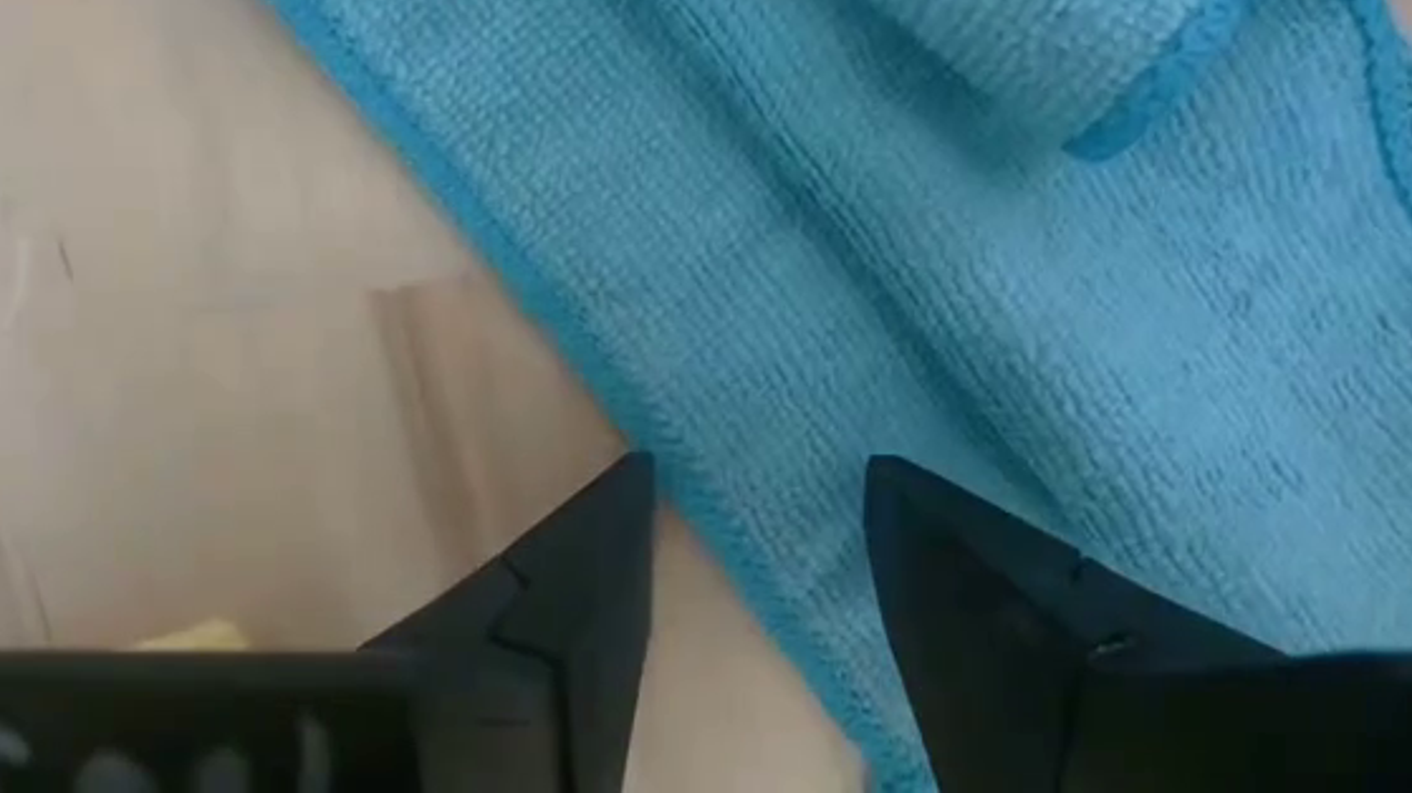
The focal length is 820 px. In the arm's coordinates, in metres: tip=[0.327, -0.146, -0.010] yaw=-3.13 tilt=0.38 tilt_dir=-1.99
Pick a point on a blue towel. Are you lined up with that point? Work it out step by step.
Blue towel: pixel (963, 175)
Going straight down, the gripper lands at: (764, 480)
Gap right in the image ≈ 0.022 m
Gap up in the image ≈ 0.039 m
Image right, in the arm's axes = (cos(yaw), sin(yaw)) = (cos(-3.13), sin(-3.13)) = (-1.000, -0.012)
Image up, in the arm's axes = (-sin(yaw), cos(yaw)) = (0.012, -1.000)
Move = gap right × image right + gap up × image up = 0.022 × (-1.000, -0.012) + 0.039 × (0.012, -1.000) = (-0.022, -0.039) m
New position = tip + move = (0.327, -0.146) + (-0.022, -0.039) = (0.305, -0.185) m
Distance to move = √((-0.022)² + (-0.039)²) = 0.045 m
Lined up (within 0.02 m)? 0.045 ≥ 0.02, so no
